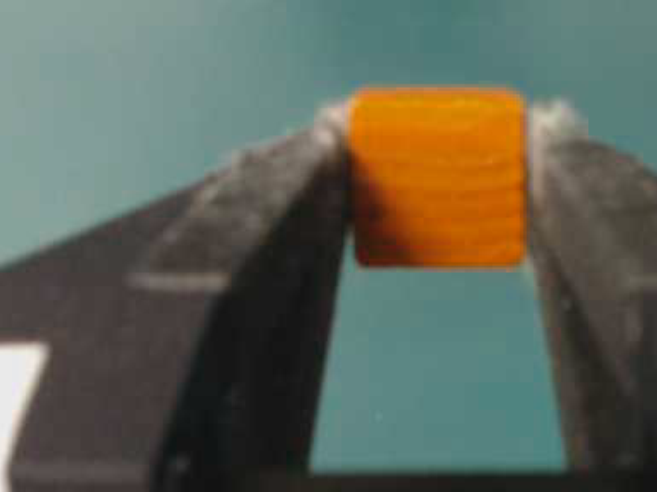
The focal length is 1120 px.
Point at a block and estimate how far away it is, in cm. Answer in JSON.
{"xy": [438, 175], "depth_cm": 14.7}
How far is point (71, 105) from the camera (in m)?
0.289
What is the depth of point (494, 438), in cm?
25.4
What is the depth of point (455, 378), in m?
0.261
